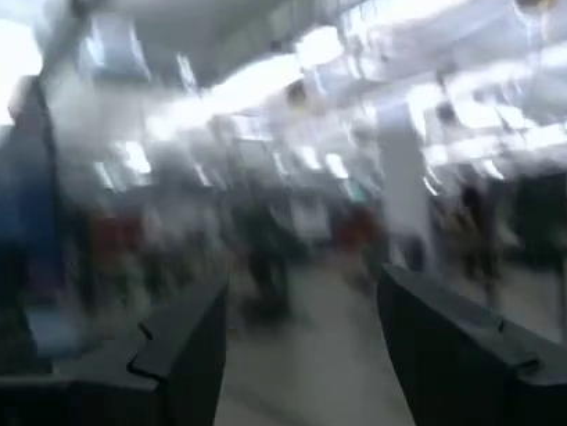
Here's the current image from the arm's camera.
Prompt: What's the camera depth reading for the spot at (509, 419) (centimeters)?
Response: 6

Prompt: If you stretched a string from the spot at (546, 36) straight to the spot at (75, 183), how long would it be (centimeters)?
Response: 381

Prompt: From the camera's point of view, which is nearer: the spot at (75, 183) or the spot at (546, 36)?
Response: spot at (546, 36)

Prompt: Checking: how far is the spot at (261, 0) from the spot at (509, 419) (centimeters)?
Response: 396

